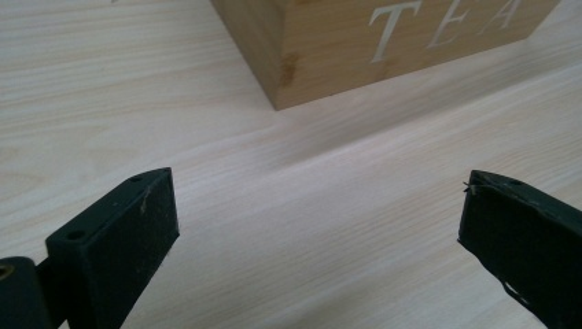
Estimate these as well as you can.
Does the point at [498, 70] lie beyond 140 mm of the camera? Yes
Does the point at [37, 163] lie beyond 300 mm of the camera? No
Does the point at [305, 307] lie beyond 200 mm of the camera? No
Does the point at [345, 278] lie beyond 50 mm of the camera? Yes
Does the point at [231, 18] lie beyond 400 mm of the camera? No
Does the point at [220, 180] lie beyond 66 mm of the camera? Yes
